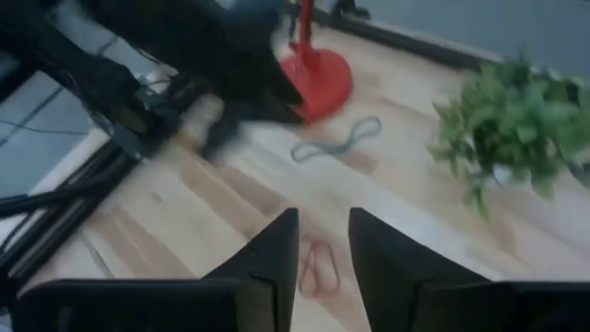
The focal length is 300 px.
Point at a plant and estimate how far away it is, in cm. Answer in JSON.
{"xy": [514, 123], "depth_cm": 24.9}
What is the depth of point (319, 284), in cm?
38.3
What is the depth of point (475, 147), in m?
0.293
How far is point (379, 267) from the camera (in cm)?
7.7
